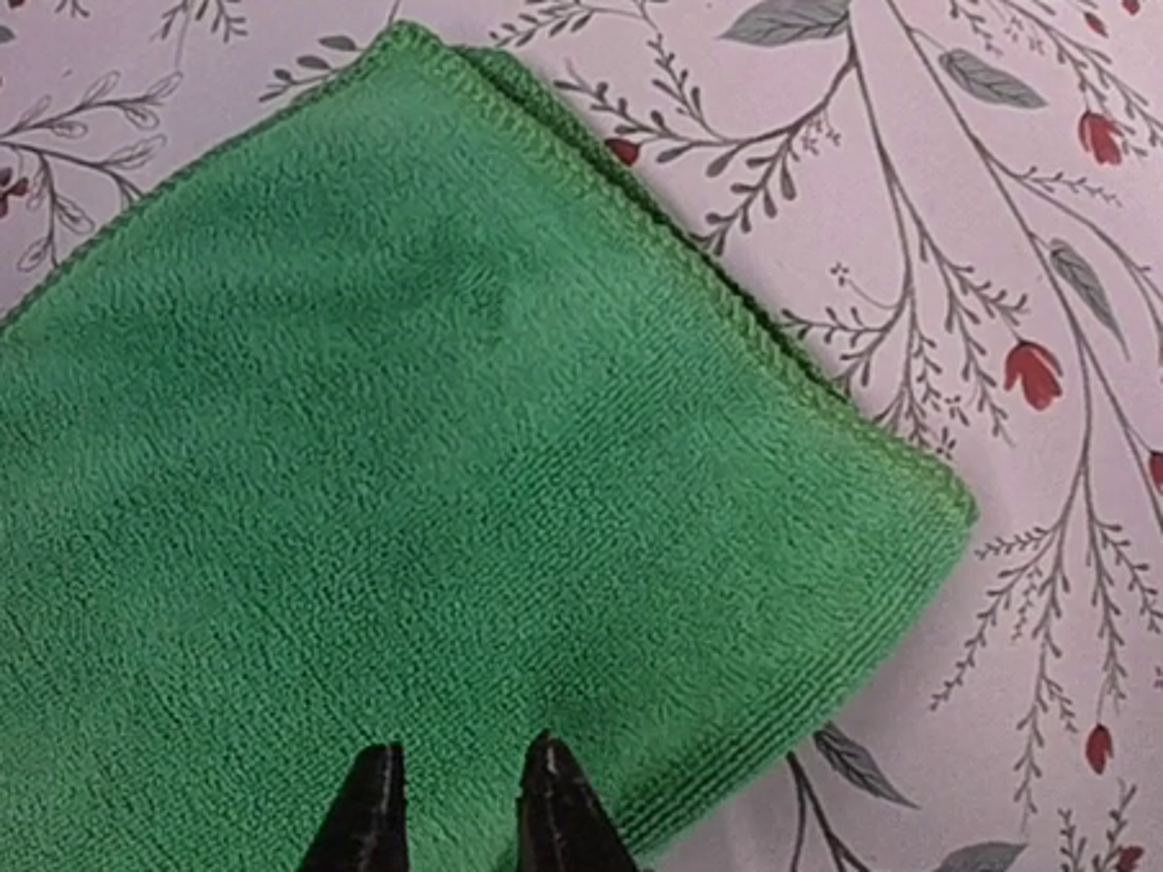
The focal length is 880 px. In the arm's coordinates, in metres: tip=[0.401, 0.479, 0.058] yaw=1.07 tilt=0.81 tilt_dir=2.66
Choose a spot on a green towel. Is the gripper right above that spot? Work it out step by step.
Green towel: pixel (387, 438)
Where the gripper would land: (471, 738)
Offset right in the image ~ -0.012 m
Offset up in the image ~ 0.051 m
Image right, in the arm's axes = (cos(yaw), sin(yaw)) = (cos(1.07), sin(1.07)) = (0.480, 0.877)
Image up, in the arm's axes = (-sin(yaw), cos(yaw)) = (-0.877, 0.480)
Move = offset right * image right + offset up * image up = -0.012 * (0.480, 0.877) + 0.051 * (-0.877, 0.480) = (-0.050, 0.014) m
Target = tip + move = (0.401, 0.479) + (-0.050, 0.014) = (0.351, 0.493) m
Length of the move = sqrt((-0.050)**2 + 0.014**2) = 0.052 m
Lined up (within 0.02 m)? 0.052 >= 0.02, so no
